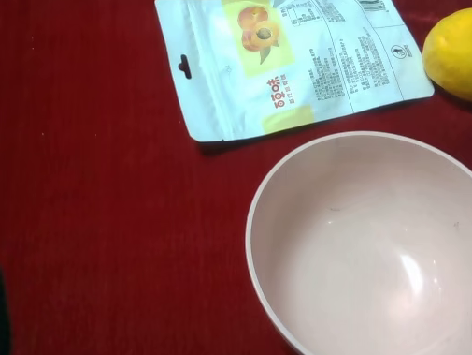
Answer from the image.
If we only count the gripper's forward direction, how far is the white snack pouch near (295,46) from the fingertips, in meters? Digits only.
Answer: 0.343
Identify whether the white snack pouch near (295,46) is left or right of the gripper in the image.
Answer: right
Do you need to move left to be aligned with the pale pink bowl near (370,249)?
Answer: no
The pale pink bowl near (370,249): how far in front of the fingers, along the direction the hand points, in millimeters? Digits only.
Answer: 218
